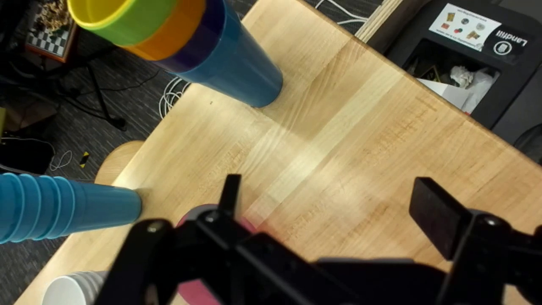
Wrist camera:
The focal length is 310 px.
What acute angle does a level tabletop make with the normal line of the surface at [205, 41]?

8°.

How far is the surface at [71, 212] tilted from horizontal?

86°.

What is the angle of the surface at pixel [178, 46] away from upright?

8°.

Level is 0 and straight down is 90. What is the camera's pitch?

63°.

